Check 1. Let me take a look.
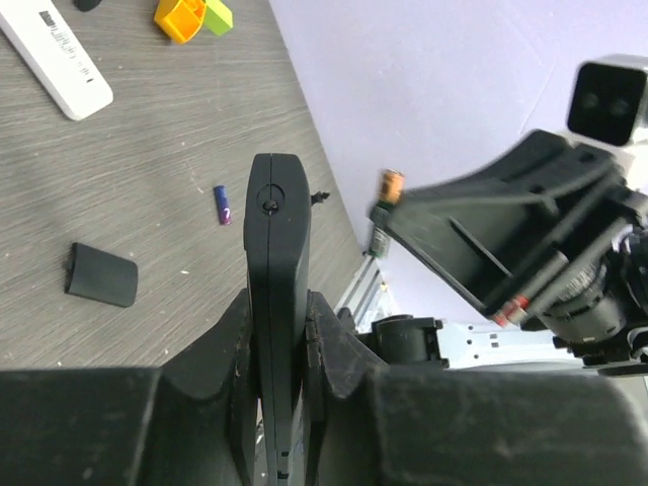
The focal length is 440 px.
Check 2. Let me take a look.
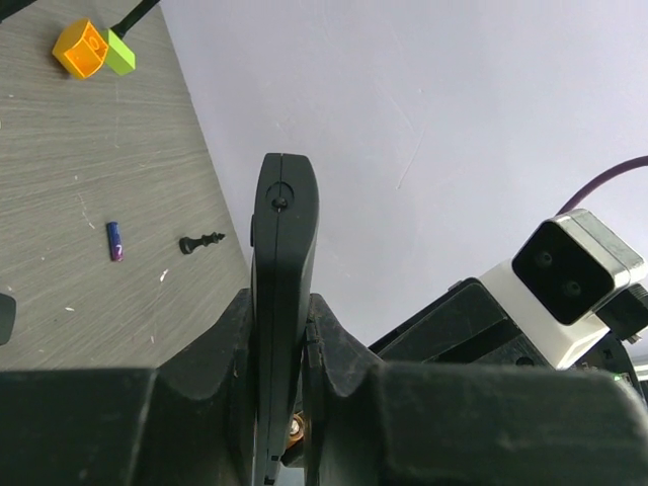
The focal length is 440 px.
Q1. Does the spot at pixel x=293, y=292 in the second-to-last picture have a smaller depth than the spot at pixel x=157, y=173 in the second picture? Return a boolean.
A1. True

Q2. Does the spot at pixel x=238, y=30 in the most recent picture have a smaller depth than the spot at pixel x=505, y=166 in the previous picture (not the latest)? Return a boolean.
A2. False

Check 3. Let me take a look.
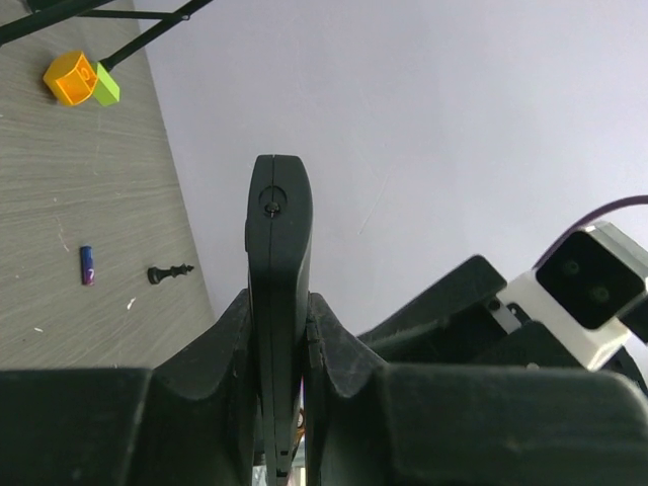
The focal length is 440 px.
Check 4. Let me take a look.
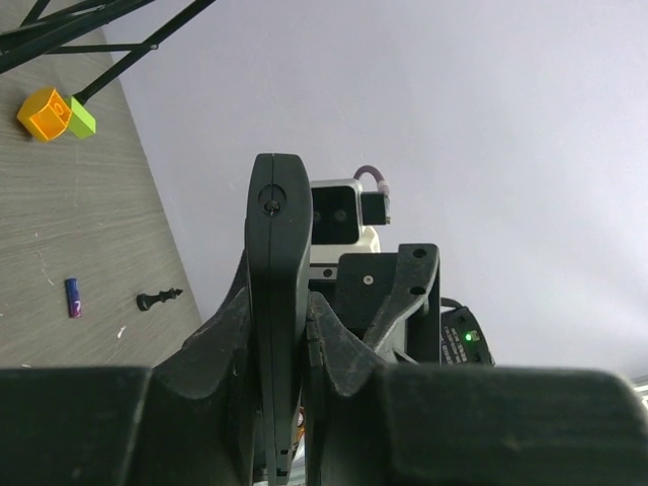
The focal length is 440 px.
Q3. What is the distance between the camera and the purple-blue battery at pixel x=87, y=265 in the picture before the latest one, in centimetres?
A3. 44.8

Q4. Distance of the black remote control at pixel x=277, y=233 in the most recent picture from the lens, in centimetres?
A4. 8.8

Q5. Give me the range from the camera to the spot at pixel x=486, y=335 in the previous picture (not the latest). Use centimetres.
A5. 24.4

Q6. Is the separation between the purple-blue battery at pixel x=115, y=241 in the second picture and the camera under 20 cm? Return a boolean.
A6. False

